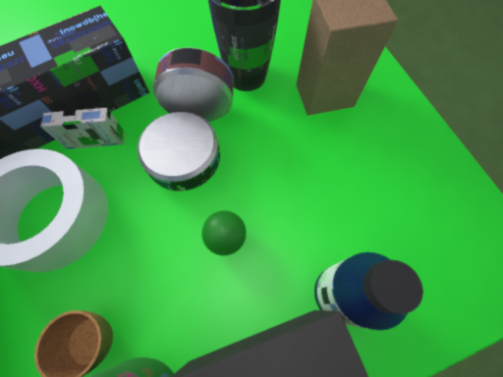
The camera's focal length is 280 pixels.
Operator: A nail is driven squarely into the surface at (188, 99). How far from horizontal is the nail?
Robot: About 0 deg.
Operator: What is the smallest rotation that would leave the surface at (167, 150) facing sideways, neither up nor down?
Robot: About 90 deg.
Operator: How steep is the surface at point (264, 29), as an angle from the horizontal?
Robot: About 87 deg.
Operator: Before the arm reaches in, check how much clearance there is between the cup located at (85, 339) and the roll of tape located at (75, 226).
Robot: About 5.1 cm.
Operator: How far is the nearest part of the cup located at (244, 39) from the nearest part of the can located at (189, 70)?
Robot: About 1.4 cm.
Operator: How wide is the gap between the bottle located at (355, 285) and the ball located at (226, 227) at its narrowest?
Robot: About 7.7 cm.
